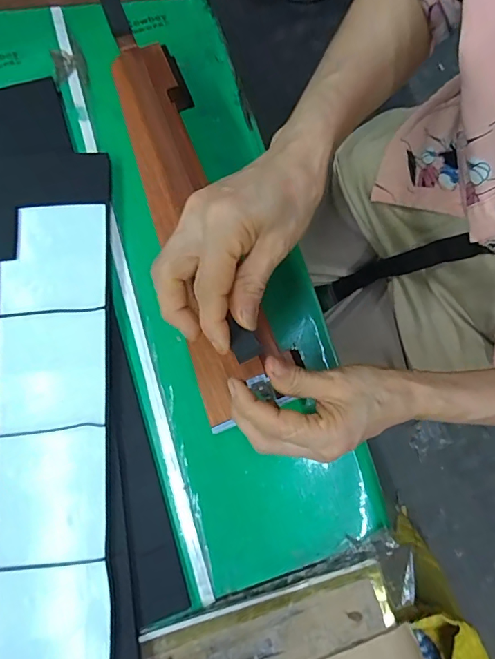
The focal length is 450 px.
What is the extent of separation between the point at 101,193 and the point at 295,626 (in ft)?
1.304

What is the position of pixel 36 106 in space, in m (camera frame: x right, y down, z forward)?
(-0.191, -0.208, 0.457)

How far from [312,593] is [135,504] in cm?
15.3

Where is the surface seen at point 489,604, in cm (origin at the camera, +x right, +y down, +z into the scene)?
(51.9, 59.0, 87.2)

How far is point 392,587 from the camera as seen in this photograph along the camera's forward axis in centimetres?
32.6

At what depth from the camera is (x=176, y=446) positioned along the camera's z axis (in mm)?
377

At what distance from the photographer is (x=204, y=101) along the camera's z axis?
0.453 meters

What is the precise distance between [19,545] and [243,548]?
168mm

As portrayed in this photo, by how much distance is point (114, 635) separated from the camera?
0.336 metres

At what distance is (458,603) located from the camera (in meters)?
0.876

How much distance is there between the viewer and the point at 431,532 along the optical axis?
3.008ft

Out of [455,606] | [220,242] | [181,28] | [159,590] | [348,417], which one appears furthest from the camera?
[455,606]

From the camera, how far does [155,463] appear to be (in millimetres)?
377

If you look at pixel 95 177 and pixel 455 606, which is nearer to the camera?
pixel 95 177

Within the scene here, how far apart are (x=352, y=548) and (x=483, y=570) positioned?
0.794 metres

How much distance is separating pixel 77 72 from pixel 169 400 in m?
0.337

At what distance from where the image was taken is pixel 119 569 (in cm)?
34.8

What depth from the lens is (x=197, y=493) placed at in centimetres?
36.4

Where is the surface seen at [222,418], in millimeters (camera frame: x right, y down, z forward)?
(-16, 70, 347)

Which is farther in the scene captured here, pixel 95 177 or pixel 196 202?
pixel 95 177

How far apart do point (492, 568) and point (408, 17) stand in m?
1.046

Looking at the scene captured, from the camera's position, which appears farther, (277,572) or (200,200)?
(277,572)

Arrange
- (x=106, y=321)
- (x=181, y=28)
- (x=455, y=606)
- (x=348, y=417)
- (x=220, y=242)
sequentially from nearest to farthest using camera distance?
(x=220, y=242), (x=348, y=417), (x=106, y=321), (x=181, y=28), (x=455, y=606)
